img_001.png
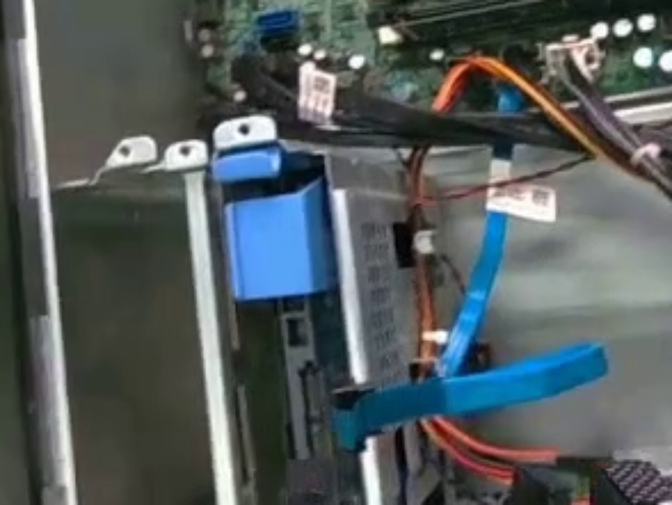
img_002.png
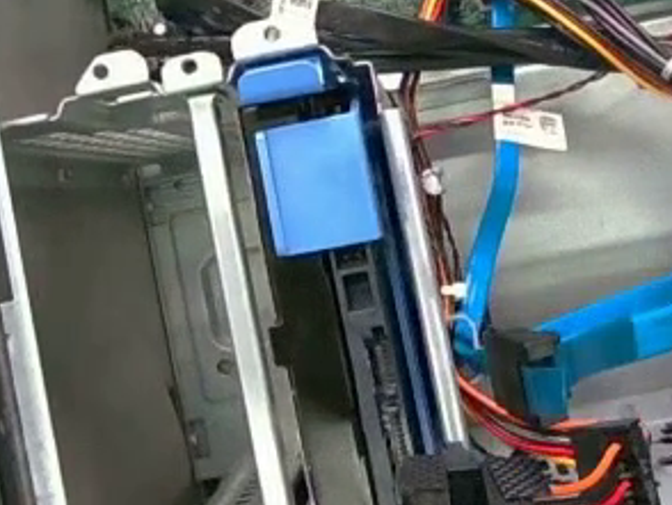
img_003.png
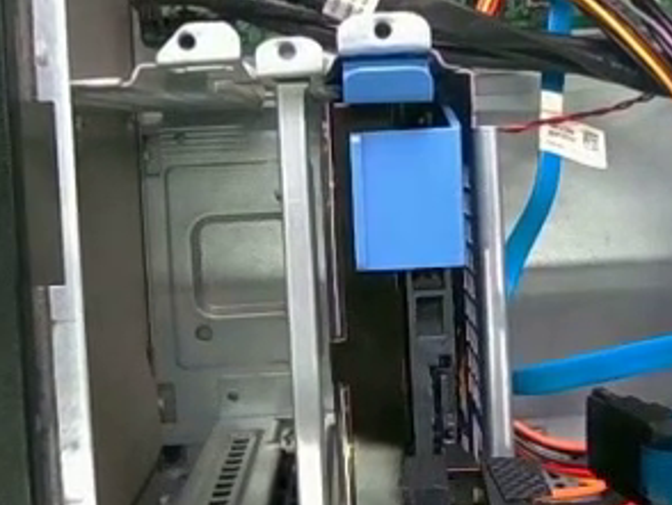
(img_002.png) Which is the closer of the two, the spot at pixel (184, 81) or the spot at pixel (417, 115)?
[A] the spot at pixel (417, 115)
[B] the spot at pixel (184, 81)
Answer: B
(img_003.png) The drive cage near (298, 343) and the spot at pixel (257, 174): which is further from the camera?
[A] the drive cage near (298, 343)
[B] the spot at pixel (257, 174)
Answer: B
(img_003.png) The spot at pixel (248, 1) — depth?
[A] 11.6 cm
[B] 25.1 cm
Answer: B
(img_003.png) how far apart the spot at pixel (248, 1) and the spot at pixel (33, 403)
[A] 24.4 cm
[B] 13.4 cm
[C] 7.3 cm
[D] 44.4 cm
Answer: B
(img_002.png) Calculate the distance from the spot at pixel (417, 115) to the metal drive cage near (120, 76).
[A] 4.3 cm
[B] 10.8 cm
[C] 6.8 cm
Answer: B
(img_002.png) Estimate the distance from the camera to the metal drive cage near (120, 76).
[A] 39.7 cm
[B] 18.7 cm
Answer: B
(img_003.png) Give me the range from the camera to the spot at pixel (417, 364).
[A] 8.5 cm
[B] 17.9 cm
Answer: B
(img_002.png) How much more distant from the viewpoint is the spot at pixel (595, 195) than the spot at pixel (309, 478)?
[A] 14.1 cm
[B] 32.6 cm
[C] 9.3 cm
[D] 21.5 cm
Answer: A
